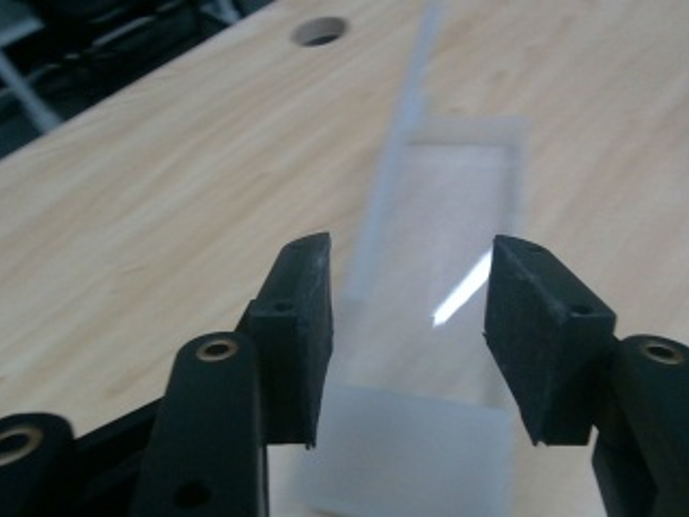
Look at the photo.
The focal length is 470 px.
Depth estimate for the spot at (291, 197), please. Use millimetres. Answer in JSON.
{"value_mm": 281}
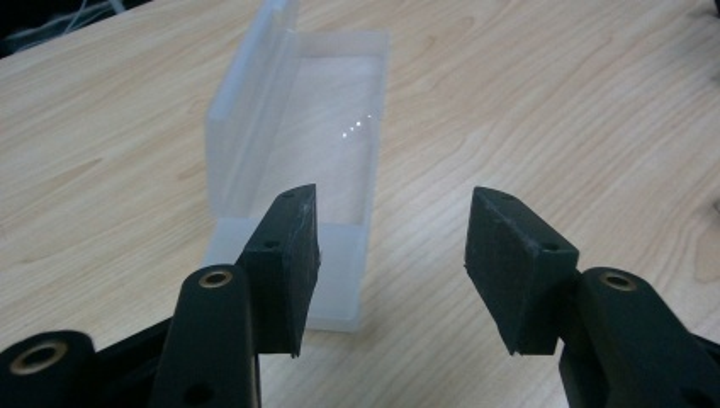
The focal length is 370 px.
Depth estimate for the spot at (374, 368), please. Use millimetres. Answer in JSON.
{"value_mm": 156}
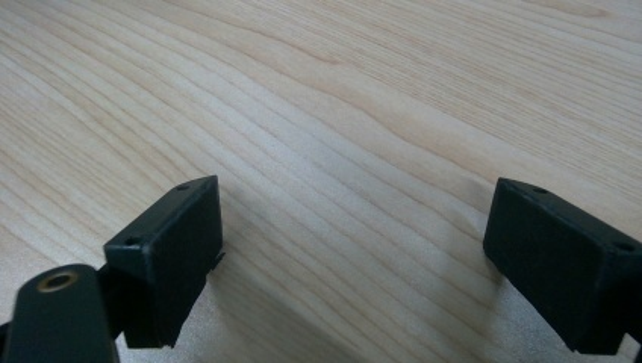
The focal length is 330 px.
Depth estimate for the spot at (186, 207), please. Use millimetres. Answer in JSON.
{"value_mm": 70}
